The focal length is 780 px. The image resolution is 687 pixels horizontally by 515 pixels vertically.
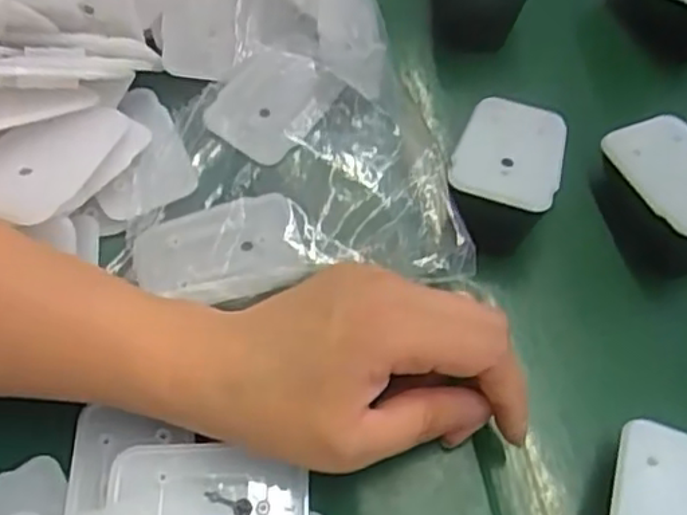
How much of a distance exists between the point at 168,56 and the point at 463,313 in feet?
0.615

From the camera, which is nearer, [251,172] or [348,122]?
[348,122]

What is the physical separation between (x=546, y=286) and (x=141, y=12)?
0.224m

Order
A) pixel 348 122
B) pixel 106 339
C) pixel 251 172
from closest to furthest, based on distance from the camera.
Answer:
pixel 106 339 < pixel 348 122 < pixel 251 172

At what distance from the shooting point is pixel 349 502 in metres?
0.291

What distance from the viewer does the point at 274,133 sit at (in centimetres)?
35.8

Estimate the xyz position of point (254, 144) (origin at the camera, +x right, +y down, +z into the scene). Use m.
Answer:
(-0.041, -0.052, 0.356)

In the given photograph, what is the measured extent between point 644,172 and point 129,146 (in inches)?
8.75

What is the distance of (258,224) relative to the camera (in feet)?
1.109

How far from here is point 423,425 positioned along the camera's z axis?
0.276 metres

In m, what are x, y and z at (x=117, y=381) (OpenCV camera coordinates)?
(-0.077, 0.042, 0.271)

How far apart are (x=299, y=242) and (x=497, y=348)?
0.096 m

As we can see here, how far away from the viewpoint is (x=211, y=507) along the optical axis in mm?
281

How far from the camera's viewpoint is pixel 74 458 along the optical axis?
29.5 centimetres

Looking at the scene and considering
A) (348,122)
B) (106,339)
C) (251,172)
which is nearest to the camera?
(106,339)

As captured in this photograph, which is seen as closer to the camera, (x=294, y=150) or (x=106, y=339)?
(x=106, y=339)

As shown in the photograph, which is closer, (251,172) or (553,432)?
(553,432)

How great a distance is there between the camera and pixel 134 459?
0.283 metres

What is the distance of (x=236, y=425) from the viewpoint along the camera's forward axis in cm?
27.0

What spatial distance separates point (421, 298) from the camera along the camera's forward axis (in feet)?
0.899

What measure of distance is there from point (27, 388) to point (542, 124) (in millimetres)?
234

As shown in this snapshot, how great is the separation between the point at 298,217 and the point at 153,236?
0.212ft

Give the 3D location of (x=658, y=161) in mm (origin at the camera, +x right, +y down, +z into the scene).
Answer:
(138, -42, 335)
